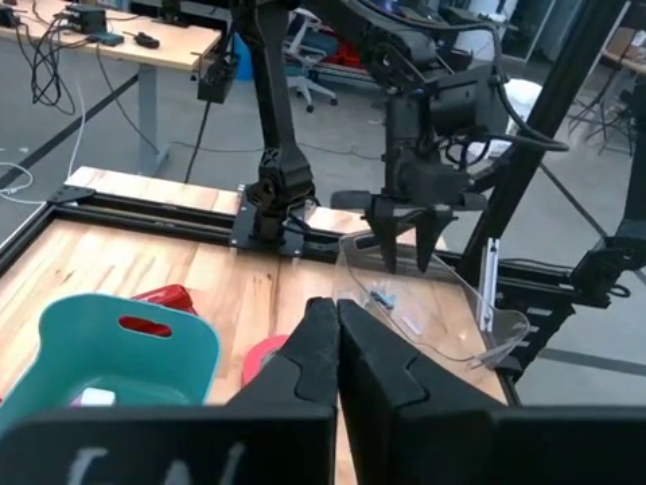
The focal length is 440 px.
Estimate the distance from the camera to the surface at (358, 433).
Approx. 0.08 meters
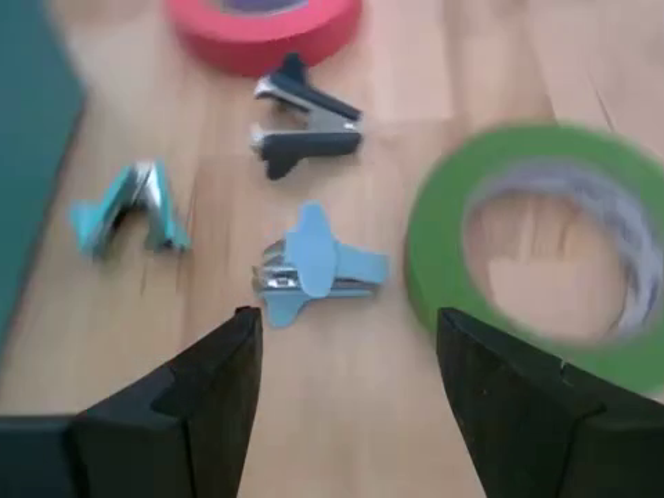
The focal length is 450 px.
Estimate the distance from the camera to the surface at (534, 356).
Approx. 0.08 meters
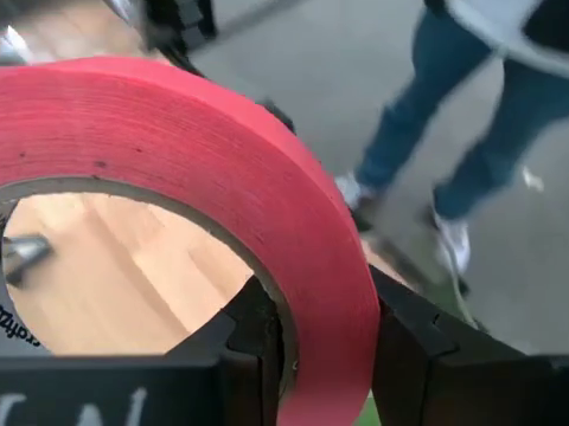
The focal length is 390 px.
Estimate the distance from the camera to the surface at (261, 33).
Approx. 1.61 meters
